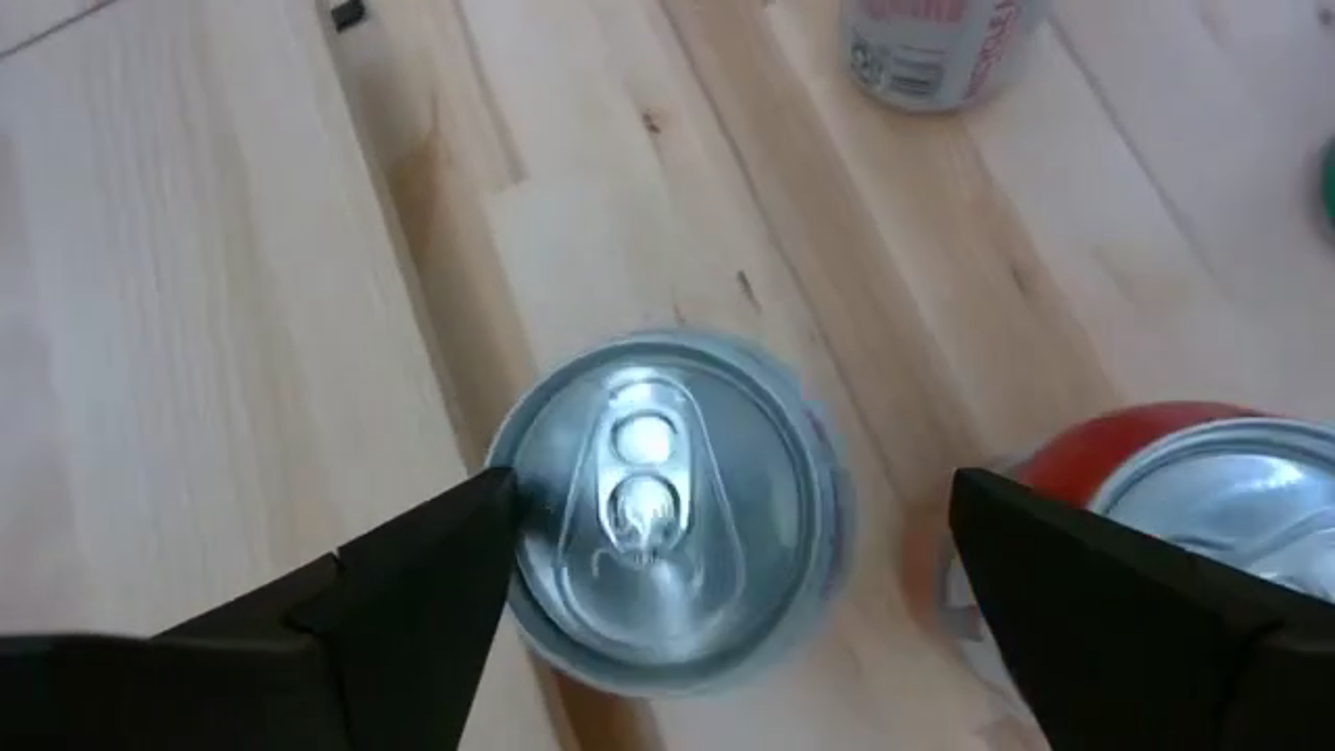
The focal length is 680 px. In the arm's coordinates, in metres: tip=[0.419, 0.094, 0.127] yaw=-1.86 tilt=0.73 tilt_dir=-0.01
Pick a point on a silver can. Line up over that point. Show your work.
Silver can: pixel (658, 512)
Where the gripper would land: (736, 501)
Offset right in the picture ~ -0.012 m
Offset up in the picture ~ -0.002 m
Picture right, in the arm's axes = (cos(yaw), sin(yaw)) = (cos(-1.86), sin(-1.86)) = (-0.285, -0.958)
Picture up, in the arm's axes = (-sin(yaw), cos(yaw)) = (0.958, -0.285)
Move = offset right * picture right + offset up * picture up = -0.012 * (-0.285, -0.958) + (-0.002) * (0.958, -0.285) = (0.002, 0.012) m
New position = tip + move = (0.419, 0.094) + (0.002, 0.012) = (0.421, 0.106) m
Length of the move = sqrt(0.002**2 + 0.012**2) = 0.012 m
Lined up before the move (within 0.02 m)? 0.012 < 0.02, so yes
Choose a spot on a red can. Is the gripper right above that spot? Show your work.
Red can: pixel (1210, 491)
Where the gripper would land: (736, 501)
Offset right in the picture ~ 0.067 m
Offset up in the picture ~ -0.002 m
Picture right, in the arm's axes = (cos(yaw), sin(yaw)) = (cos(-1.86), sin(-1.86)) = (-0.285, -0.958)
Picture up, in the arm's axes = (-sin(yaw), cos(yaw)) = (0.958, -0.285)
Move = offset right * picture right + offset up * picture up = 0.067 * (-0.285, -0.958) + (-0.002) * (0.958, -0.285) = (-0.021, -0.064) m
New position = tip + move = (0.419, 0.094) + (-0.021, -0.064) = (0.398, 0.030) m
Length of the move = sqrt((-0.021)**2 + (-0.064)**2) = 0.067 m
Lined up (within 0.02 m)? 0.067 >= 0.02, so no
